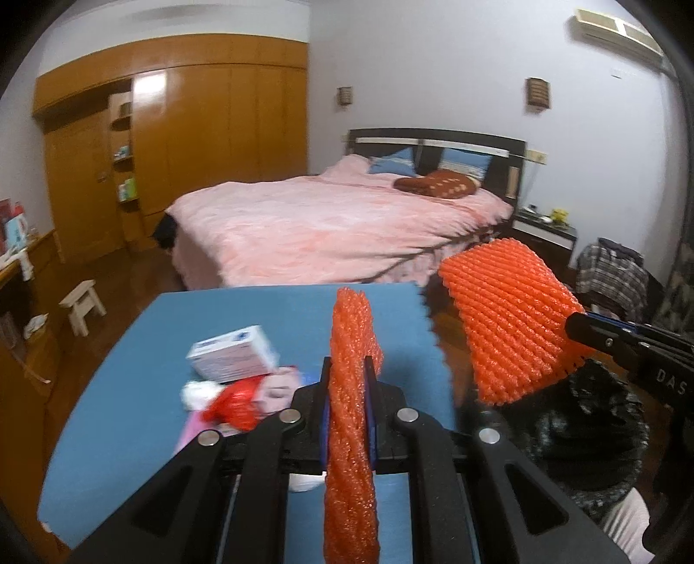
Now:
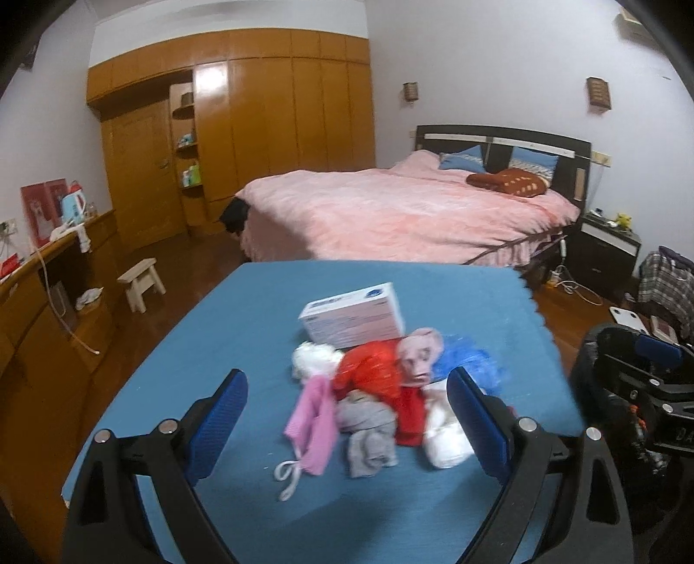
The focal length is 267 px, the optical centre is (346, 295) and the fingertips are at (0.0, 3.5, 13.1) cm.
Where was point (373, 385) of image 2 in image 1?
[233, 421]
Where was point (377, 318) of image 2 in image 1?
[245, 358]
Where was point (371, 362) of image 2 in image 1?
[230, 402]
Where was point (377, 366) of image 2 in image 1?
[235, 405]
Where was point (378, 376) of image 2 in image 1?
[235, 414]
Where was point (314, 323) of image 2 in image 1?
[200, 362]
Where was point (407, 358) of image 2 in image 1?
[256, 400]
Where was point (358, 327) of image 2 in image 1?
[233, 366]
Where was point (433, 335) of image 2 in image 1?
[291, 374]
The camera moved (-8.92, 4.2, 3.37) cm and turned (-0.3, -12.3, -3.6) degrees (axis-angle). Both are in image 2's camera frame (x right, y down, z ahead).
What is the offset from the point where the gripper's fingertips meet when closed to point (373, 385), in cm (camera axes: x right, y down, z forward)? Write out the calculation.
Same point in image 1: (233, 421)
Lens distortion: too large to triangulate
Estimated depth ≈ 20.7 cm
Right of the camera ≈ 2.1 cm
Down from the camera ≈ 7.3 cm
Offset = (right, down, depth) - fingertips = (2.1, 7.3, 20.7) - (0.0, 3.5, 13.1) = (2.1, 3.8, 7.6) cm
Between the fingers? no
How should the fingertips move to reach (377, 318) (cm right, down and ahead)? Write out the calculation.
Same point in image 1: (245, 358)
Lens distortion: too large to triangulate
Estimated depth ≈ 27.5 cm
Right of the camera = (x - centre x) × depth / focal length = (377 - 346) × 27.5 / 267 = 3.2 cm
Down from the camera = (y - centre y) × depth / focal length = (318 - 295) × 27.5 / 267 = 2.4 cm
Offset = (right, down, depth) - fingertips = (3.2, 2.4, 27.5) - (0.0, 3.5, 13.1) = (3.2, -1.1, 14.4) cm
Between the fingers? no
